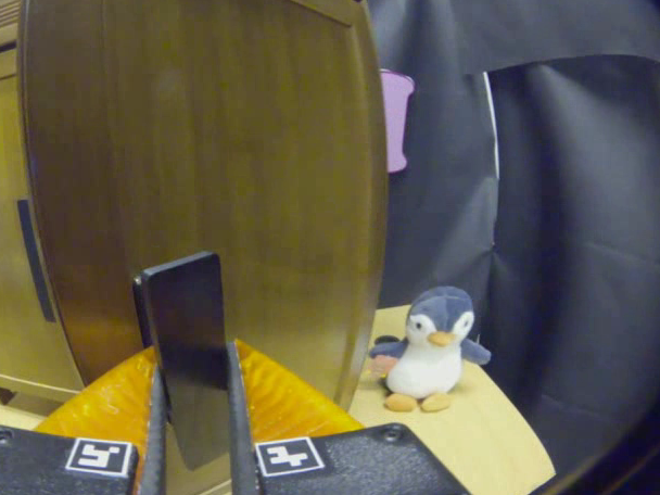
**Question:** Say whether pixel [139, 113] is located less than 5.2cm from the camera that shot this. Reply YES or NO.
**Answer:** NO

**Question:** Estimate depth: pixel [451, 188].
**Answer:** About 81.2cm

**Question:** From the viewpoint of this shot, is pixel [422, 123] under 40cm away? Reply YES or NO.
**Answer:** NO

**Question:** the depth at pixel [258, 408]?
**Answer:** About 9.1cm

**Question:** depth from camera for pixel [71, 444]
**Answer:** About 5.2cm

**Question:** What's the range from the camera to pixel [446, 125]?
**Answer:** About 75.2cm

